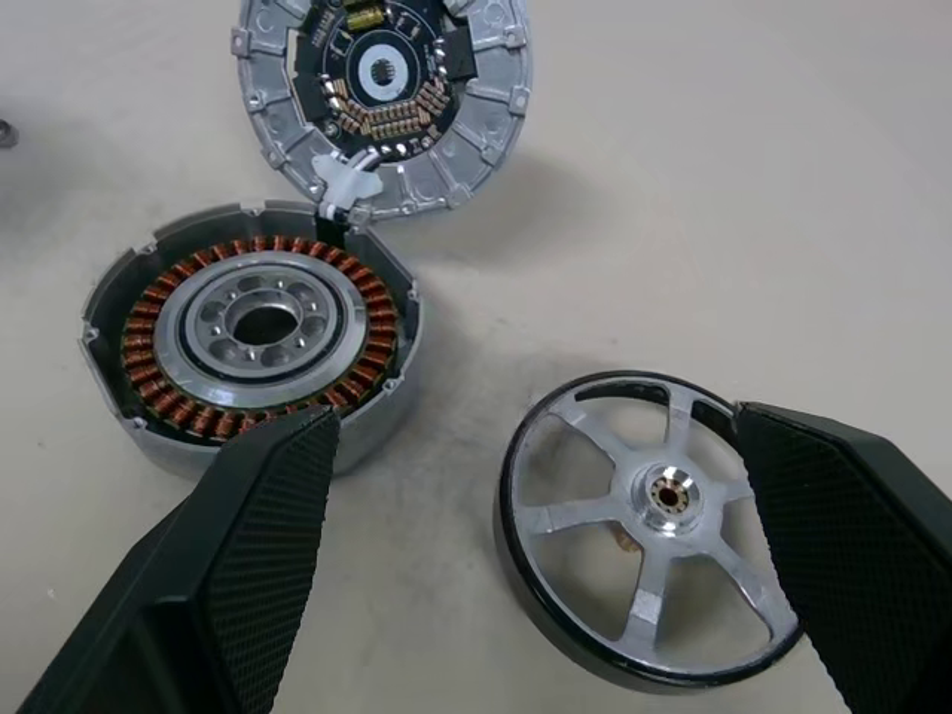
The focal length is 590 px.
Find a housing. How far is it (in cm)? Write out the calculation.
Location: (255, 330)
Edge pixels: (82, 347), (419, 330)
Apparent size = √((419 − 82)² + (347 − 330)²) = 337 px
Actual size ≈ 9.1 cm
Distance = focal length × actual size ÷ apparent size = 590 × 9.1 ÷ 337 = 15.9 cm
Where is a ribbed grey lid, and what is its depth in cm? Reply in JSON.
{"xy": [383, 92], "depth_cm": 18.5}
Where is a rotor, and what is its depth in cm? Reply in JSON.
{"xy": [655, 525], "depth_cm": 14.5}
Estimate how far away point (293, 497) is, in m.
0.081
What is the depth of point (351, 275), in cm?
18.9
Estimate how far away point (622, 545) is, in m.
0.166
